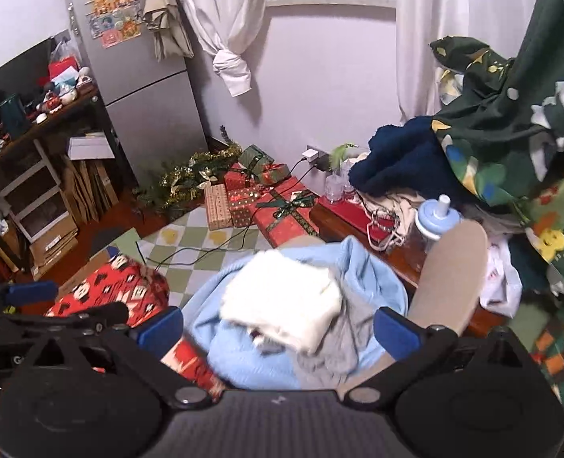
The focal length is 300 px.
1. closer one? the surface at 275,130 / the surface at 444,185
the surface at 444,185
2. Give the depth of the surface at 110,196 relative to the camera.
161 centimeters
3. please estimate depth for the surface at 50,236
150 centimeters
